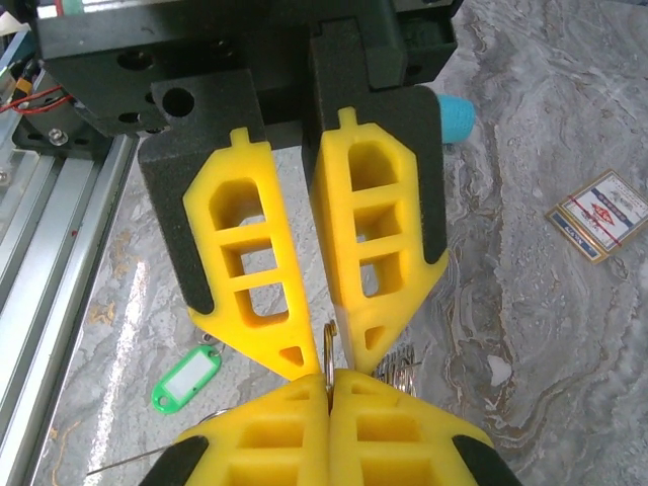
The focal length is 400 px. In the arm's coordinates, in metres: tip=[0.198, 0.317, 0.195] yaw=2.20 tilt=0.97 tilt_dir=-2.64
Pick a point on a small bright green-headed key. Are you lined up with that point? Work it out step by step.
Small bright green-headed key: pixel (190, 377)
Spot straight below the gripper: (279, 440)
Gap right in the picture ≈ -0.058 m
Gap up in the picture ≈ 0.037 m
Picture right, in the arm's axes = (cos(yaw), sin(yaw)) = (cos(2.20), sin(2.20)) = (-0.589, 0.808)
Picture up, in the arm's axes = (-sin(yaw), cos(yaw)) = (-0.808, -0.589)
Move = gap right × picture right + gap up × picture up = -0.058 × (-0.589, 0.808) + 0.037 × (-0.808, -0.589) = (0.004, -0.069) m
Goal = tip + move = (0.198, 0.317) + (0.004, -0.069) = (0.202, 0.248) m
Distance to move = √(0.004² + (-0.069)²) = 0.069 m
Lined up (within 0.02 m)? 0.069 ≥ 0.02, so no
